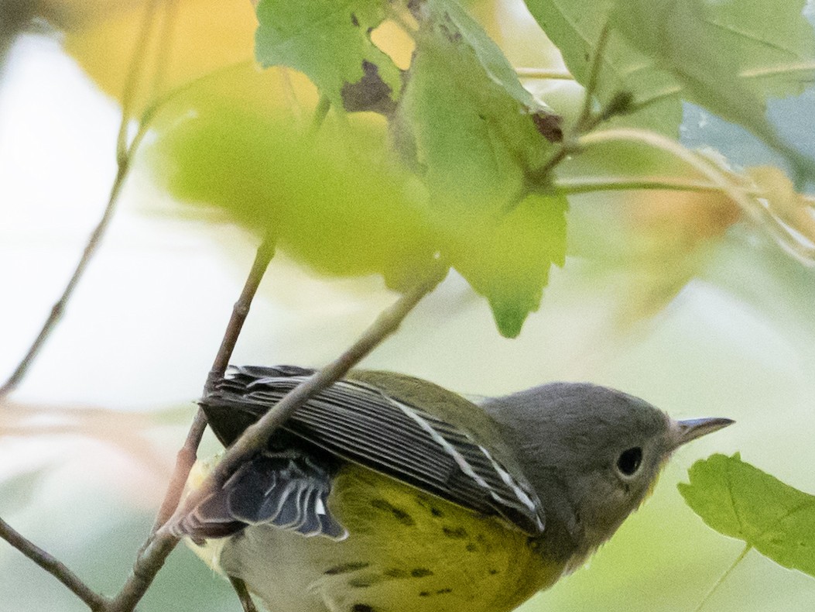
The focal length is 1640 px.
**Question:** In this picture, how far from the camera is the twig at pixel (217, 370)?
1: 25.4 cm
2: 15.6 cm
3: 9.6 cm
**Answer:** 1: 25.4 cm

